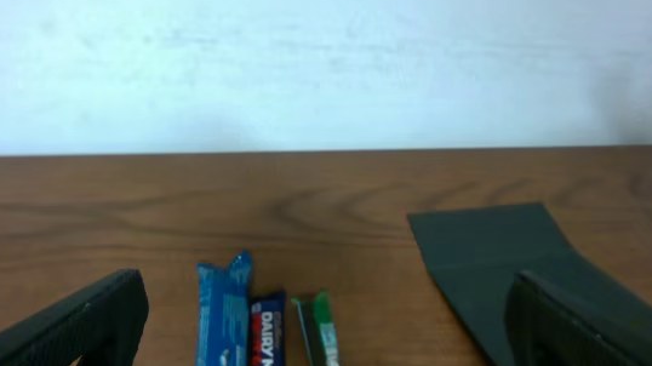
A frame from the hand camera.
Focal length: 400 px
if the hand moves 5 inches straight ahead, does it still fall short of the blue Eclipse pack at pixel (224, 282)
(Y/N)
Y.

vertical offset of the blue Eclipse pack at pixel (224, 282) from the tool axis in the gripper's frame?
8.0 inches down.

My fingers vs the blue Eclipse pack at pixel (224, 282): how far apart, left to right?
3.7 inches to the left.

